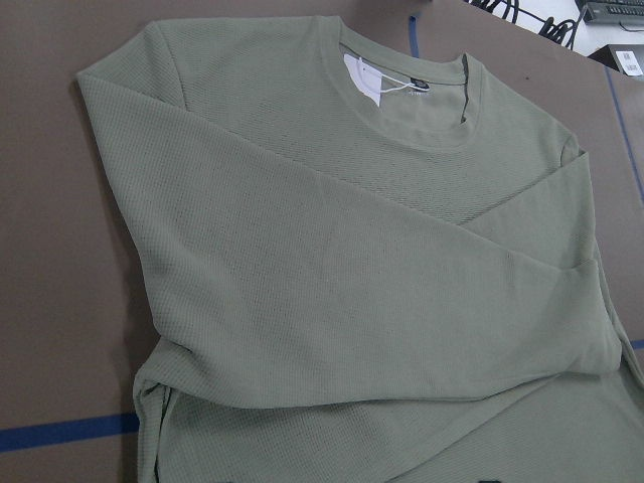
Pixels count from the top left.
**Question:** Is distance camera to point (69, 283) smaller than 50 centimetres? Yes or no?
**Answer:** Yes

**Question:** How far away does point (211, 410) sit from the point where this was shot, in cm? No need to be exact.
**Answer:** 27 centimetres

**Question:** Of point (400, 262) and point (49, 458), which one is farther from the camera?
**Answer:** Point (400, 262)

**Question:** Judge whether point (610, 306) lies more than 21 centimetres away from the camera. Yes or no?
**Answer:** Yes

